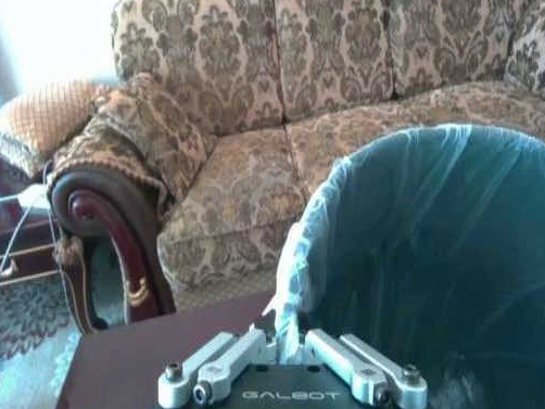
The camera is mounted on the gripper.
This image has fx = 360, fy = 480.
Which sits further from the lens, the surface at (128, 168) or the surface at (10, 333)?
=> the surface at (10, 333)
What's the range from the camera to the surface at (358, 133)?
=> 1.46 metres
How far is it from the surface at (10, 333) over to the surface at (232, 79)?
=> 1.35 metres
What's the distance from my viewpoint to the surface at (102, 265)?
=> 1.36 metres
Depth estimate for the surface at (267, 176), please.
=> 1.35 metres
